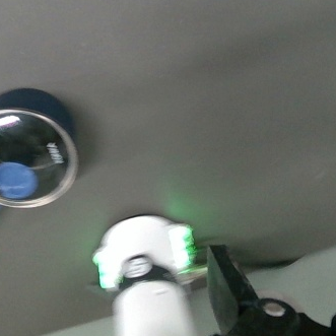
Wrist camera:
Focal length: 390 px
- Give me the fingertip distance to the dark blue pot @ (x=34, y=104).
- approximately 441 mm
